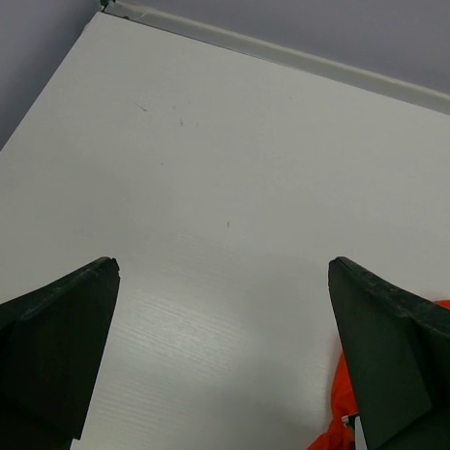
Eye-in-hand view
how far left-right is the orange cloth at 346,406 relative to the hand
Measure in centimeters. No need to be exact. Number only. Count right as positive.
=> 10
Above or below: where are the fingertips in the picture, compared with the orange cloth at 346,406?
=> above
